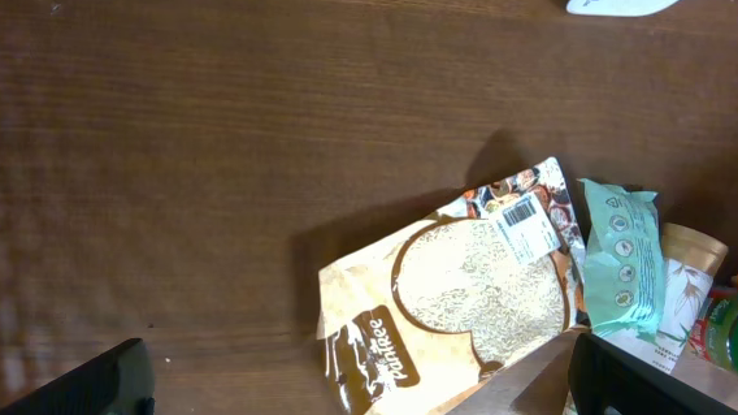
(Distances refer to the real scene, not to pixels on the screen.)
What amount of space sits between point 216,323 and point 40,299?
122mm

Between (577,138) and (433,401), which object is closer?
(433,401)

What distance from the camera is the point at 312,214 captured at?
32.3 centimetres

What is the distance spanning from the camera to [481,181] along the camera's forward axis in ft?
1.127

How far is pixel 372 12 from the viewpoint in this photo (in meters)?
0.324

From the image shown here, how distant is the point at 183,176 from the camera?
30.6 centimetres

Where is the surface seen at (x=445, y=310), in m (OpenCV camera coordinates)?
(0.058, 0.079, 0.323)

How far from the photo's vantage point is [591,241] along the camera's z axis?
1.052 feet

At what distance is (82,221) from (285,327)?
0.164 metres

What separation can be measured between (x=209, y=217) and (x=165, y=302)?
70 mm

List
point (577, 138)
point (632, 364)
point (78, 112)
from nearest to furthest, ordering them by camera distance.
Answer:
point (632, 364), point (78, 112), point (577, 138)

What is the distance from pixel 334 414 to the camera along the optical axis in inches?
13.10

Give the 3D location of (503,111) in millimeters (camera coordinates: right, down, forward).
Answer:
(109, -78, 344)

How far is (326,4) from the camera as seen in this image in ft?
1.044

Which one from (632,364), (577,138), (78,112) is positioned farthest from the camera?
(577,138)

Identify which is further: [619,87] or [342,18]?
[619,87]

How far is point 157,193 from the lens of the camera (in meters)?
0.304

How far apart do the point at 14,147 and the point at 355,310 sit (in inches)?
10.37

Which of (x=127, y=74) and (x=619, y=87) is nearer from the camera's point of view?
(x=127, y=74)

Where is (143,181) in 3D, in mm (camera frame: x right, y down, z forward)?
(-163, -19, 302)

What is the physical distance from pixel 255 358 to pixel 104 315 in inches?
4.45

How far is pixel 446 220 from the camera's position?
328 millimetres

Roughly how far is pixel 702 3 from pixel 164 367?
53.8 cm
